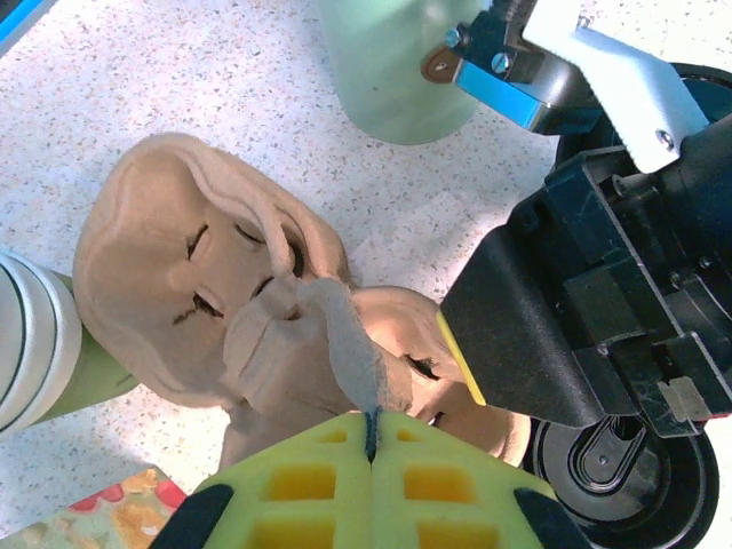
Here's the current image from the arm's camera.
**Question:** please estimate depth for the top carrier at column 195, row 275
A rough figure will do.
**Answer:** 23 cm from the camera.

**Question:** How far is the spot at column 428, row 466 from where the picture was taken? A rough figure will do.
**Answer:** Somewhere near 7 cm.

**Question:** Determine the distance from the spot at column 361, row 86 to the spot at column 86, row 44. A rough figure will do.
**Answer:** Approximately 24 cm.

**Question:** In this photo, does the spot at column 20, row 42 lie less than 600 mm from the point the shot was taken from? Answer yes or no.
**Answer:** Yes

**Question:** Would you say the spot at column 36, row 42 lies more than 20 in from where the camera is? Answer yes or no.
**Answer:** No

